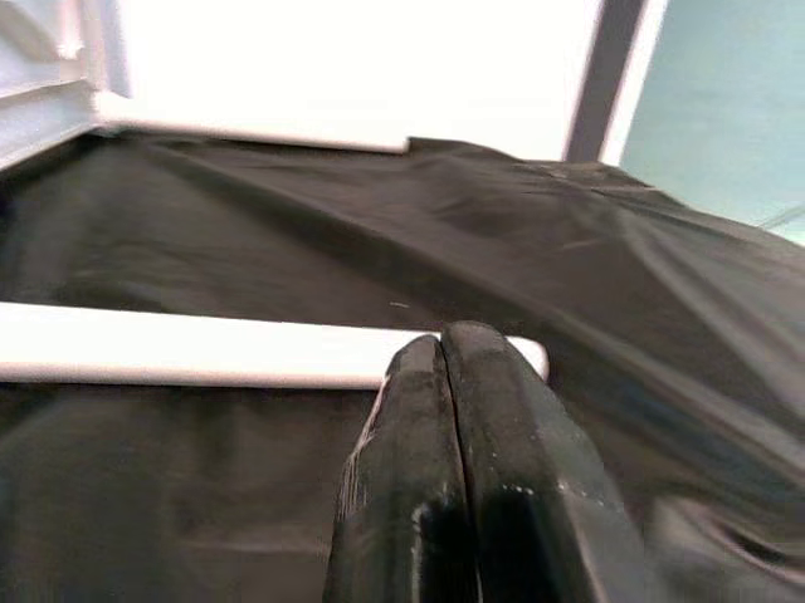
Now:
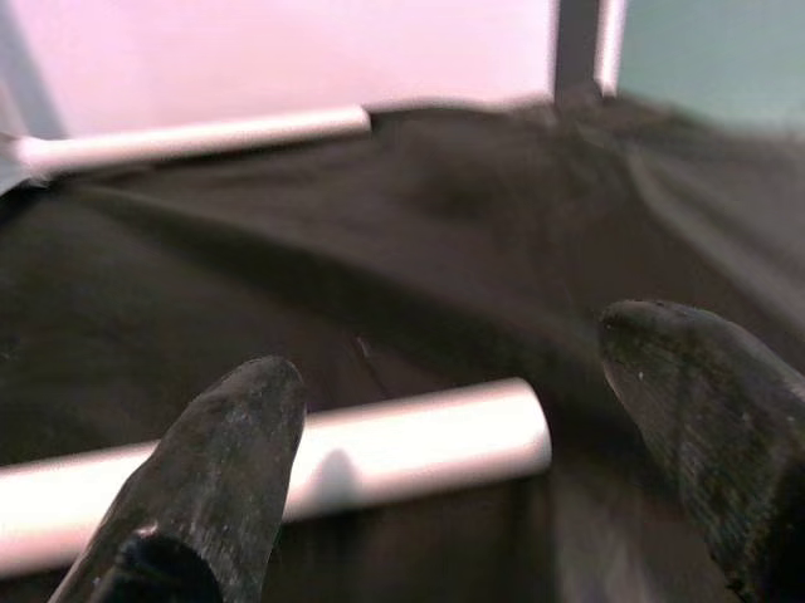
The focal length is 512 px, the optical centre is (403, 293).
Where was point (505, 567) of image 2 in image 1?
hidden
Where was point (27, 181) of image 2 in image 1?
[97, 129]
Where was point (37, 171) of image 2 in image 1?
[108, 122]
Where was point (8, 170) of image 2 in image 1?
[82, 116]
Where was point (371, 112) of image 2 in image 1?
[408, 137]
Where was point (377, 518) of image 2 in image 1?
hidden
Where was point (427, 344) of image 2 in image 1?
[453, 309]
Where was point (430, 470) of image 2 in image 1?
hidden
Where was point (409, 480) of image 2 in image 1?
hidden
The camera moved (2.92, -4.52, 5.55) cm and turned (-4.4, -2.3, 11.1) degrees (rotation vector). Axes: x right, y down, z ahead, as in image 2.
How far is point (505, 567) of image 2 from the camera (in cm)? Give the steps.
In image 1: hidden, so can't triangulate
Depth ≈ 15.6 cm
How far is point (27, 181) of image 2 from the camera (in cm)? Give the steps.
In image 1: (97, 129)
Lens distortion: small
With the camera's turn undone = (97, 129) rotated by (4.4, 2.3, -11.1) degrees = (88, 150)
Parallax in x = 88 - 27 = 61 px
Pixels from centre = 88 - 403 = -315 px
Depth = (focal length · move right - pixels from centre · move ahead) / parallax = (512 · 2.92 - (-315) · 5.55) / 61 = (1495.04 - (-1748.25)) / 61 = 3243.29 / 61 = 53.2 cm
